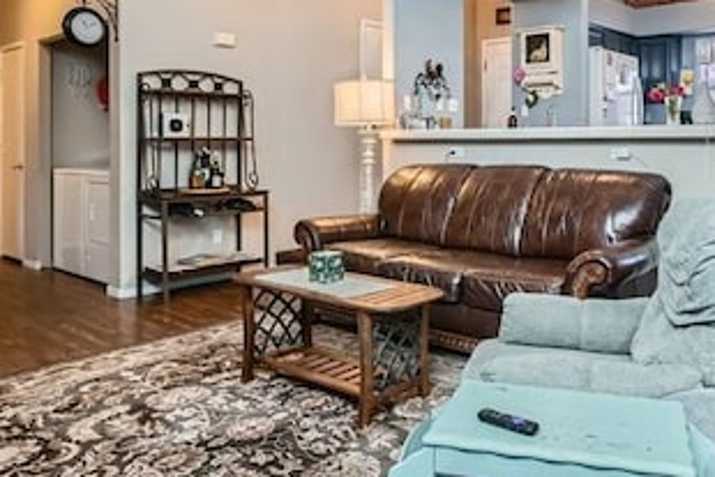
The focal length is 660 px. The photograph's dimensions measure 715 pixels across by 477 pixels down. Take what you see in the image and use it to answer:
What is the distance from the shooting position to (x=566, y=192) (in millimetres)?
3679

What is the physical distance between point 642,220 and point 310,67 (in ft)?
12.3

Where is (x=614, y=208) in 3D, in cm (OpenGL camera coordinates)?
(141, 16, -342)

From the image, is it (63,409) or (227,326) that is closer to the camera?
(63,409)

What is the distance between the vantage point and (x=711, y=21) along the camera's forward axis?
6.85 m

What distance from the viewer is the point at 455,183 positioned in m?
4.28

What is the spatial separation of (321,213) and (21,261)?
2.81 m

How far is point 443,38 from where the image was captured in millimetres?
5457

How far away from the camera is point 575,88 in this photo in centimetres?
616

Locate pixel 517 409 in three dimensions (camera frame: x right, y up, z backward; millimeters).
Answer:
(383, -392, -1572)

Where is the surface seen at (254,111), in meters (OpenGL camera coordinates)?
(-0.86, 1.13, -5.88)

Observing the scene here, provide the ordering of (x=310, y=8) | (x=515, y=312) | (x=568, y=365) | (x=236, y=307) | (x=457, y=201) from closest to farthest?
1. (x=568, y=365)
2. (x=515, y=312)
3. (x=457, y=201)
4. (x=236, y=307)
5. (x=310, y=8)

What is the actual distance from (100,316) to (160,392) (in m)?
1.69

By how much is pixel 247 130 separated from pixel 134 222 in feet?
3.83

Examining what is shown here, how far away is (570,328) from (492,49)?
240 inches

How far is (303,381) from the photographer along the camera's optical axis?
330 cm

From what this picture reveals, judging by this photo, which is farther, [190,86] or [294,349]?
[190,86]

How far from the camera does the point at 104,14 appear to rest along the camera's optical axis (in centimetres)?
514

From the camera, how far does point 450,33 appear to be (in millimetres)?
5507

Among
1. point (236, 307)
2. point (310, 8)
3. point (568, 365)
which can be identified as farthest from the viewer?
point (310, 8)

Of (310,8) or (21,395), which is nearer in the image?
(21,395)

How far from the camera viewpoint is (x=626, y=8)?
24.3 feet

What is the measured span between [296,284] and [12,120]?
200 inches
